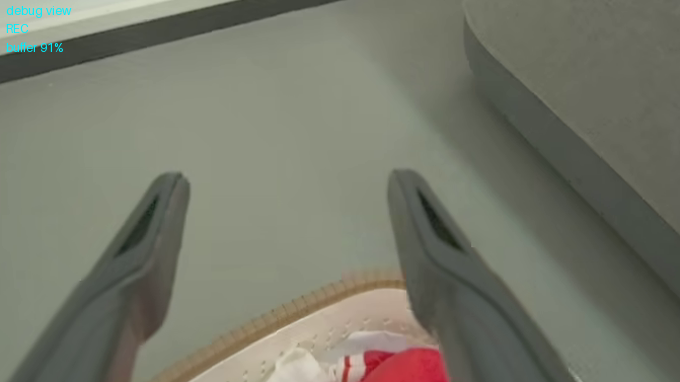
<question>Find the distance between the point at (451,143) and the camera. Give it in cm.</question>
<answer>Approx. 59.4 cm</answer>
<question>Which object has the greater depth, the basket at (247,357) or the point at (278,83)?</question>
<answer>The point at (278,83)</answer>
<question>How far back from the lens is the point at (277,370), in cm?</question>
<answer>Approx. 32.6 cm</answer>
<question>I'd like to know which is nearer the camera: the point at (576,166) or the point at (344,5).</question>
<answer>The point at (576,166)</answer>
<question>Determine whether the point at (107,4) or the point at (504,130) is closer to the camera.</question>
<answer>The point at (107,4)</answer>
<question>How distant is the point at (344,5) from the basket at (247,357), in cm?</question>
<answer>Approx. 55.1 cm</answer>
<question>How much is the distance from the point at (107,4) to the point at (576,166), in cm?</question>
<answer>Approx. 52.6 cm</answer>
